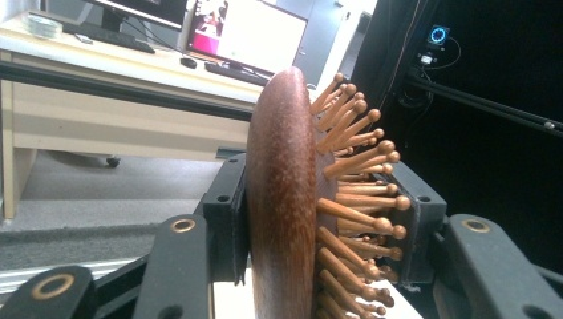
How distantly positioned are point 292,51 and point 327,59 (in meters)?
3.005

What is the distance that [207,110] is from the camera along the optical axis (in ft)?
3.223

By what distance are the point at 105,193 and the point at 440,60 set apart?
174.3cm

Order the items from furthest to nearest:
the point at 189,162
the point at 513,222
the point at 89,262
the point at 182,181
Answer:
the point at 189,162 → the point at 182,181 → the point at 89,262 → the point at 513,222

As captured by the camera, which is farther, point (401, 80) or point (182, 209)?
point (182, 209)

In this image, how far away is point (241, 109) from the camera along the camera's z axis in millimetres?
1056

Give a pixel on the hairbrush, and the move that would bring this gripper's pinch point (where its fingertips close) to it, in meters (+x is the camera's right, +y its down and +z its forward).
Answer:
(286, 198), offset (-0.009, 0.002, -0.045)

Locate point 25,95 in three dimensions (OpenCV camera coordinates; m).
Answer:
(-0.903, -0.227, 1.008)

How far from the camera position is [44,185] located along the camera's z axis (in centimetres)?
139.3

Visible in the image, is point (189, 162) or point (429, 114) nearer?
point (429, 114)

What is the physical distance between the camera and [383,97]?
130.3 cm

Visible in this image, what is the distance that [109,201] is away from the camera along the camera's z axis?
1440 millimetres

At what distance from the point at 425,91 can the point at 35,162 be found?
199.6 centimetres

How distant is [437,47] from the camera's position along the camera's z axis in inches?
49.20

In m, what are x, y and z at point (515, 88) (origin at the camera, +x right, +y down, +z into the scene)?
(0.840, -0.256, 1.027)

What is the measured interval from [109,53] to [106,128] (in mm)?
298

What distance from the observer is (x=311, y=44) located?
4.260 m

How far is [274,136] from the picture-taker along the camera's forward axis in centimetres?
7.4
